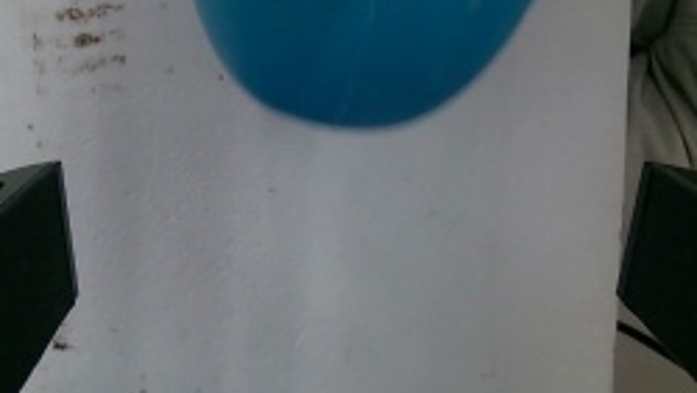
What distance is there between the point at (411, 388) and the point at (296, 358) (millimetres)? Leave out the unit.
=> 56
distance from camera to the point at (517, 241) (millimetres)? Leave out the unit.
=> 287
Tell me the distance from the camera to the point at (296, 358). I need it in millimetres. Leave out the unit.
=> 280
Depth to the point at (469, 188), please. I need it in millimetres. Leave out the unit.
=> 280
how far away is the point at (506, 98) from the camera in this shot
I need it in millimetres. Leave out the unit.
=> 277
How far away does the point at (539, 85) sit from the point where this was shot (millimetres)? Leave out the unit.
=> 278
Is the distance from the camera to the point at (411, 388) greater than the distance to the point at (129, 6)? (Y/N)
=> Y
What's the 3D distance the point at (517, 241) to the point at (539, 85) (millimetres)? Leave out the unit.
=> 71
